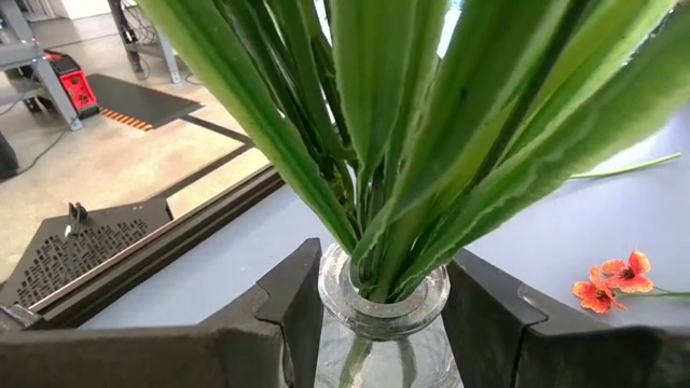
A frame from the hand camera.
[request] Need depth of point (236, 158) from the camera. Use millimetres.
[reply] 1923
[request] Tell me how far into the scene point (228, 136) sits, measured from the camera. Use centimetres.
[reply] 209.9
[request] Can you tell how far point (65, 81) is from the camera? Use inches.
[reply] 89.6
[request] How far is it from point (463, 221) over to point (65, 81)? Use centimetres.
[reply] 301.0
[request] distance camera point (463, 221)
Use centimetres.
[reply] 6.6
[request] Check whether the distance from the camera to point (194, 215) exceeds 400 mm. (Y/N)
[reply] N
